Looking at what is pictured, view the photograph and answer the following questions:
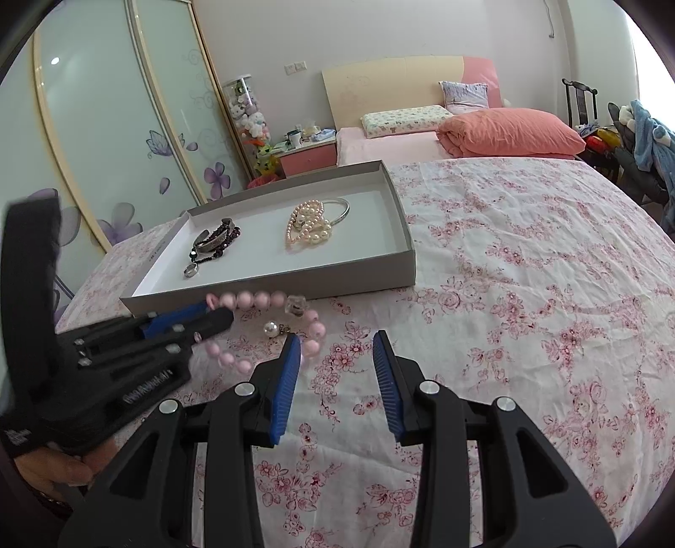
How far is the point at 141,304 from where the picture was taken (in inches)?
9.03

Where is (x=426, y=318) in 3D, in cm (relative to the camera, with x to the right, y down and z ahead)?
(6.2, 3.1, 17.3)

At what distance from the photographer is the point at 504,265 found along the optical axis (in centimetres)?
18.7

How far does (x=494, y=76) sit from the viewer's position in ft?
4.628

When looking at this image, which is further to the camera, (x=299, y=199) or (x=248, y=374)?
(x=299, y=199)

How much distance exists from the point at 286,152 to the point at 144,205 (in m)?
1.124

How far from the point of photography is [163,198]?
117.6 centimetres

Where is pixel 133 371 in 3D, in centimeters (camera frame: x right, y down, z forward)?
(-8.3, 4.0, 7.6)

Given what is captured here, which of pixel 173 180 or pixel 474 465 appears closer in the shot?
pixel 474 465

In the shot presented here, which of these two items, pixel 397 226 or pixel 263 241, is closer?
pixel 397 226

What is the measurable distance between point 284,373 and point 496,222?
0.248 meters

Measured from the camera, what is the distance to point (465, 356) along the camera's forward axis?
14.4 centimetres

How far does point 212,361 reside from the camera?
185 mm

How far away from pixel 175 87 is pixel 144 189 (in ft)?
2.715

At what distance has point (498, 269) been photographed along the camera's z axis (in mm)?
186

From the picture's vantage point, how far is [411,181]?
334 mm

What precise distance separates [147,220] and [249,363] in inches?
51.17
